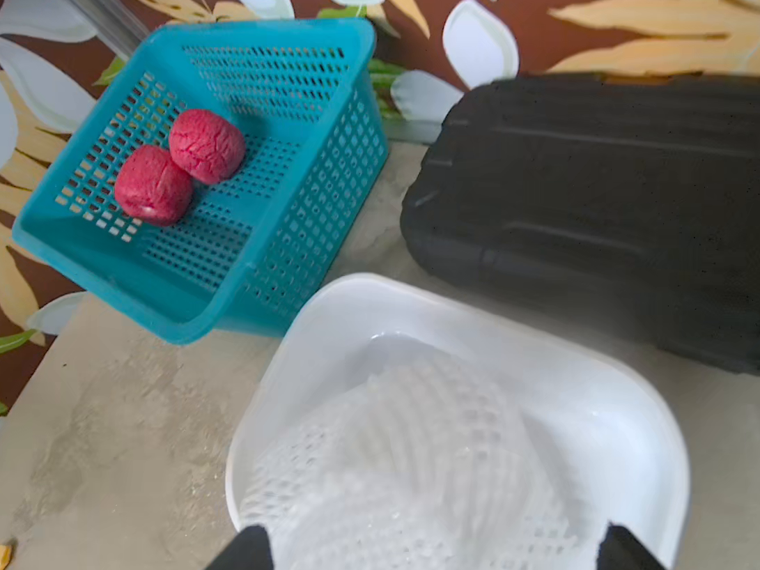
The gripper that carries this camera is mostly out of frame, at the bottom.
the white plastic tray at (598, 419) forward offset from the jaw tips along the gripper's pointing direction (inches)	5.8
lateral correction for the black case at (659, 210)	right
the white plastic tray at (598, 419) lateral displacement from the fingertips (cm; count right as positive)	+9.5
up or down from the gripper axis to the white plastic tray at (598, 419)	down
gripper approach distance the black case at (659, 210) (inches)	6.9
